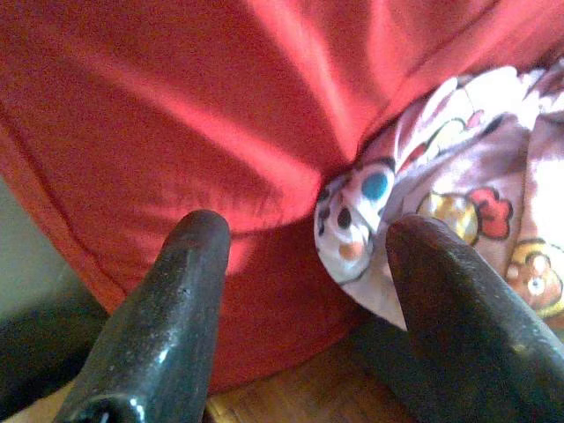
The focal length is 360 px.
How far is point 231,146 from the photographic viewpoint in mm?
204

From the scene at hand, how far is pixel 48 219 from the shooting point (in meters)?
0.236

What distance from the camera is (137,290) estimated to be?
6.6 cm

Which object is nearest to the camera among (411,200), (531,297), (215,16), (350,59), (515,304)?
(515,304)

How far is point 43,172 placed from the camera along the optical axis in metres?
0.186

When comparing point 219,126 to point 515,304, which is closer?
point 515,304

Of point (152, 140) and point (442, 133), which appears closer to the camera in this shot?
point (152, 140)

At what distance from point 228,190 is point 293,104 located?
0.266 feet

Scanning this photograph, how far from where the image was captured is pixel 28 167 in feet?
0.605

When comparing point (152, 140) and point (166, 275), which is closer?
point (166, 275)

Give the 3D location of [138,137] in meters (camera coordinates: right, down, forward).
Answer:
(-0.070, -0.035, 0.171)

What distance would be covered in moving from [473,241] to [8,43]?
1.177 feet

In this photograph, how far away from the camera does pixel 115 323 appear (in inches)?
2.40

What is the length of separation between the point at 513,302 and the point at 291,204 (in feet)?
0.892

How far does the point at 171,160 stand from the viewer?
194 millimetres

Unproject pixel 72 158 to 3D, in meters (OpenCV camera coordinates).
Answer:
(-0.105, -0.026, 0.176)

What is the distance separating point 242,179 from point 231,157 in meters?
0.033

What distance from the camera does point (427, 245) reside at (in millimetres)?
80

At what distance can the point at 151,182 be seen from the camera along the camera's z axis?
0.206 metres

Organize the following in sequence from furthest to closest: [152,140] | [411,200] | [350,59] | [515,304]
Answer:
[411,200] → [350,59] → [152,140] → [515,304]

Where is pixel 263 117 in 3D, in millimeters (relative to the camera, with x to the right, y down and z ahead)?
(-11, -51, 195)

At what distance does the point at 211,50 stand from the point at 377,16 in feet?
0.323

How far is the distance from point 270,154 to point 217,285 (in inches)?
6.31
